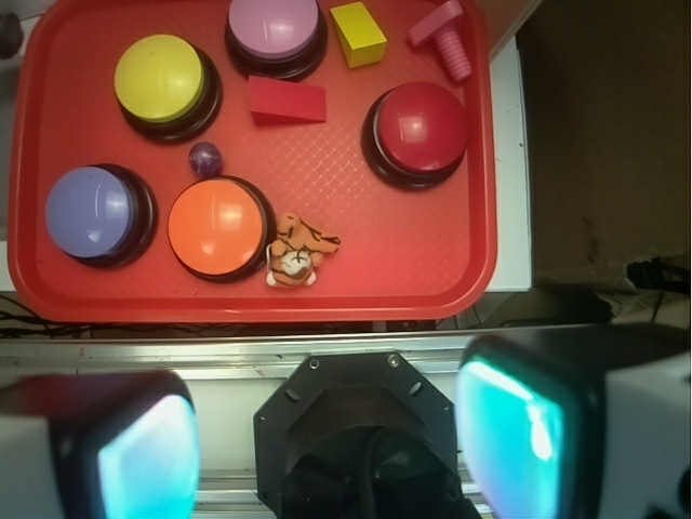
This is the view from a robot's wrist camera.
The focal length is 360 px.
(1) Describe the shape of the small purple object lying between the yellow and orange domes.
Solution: round, like a ball
(2) camera to the purple button @ column 90, row 211 distance pls
Report lengths in millimeters. A rough figure will do. Number only.
Solution: 257
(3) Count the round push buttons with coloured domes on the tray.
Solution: five
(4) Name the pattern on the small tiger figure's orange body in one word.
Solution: stripes
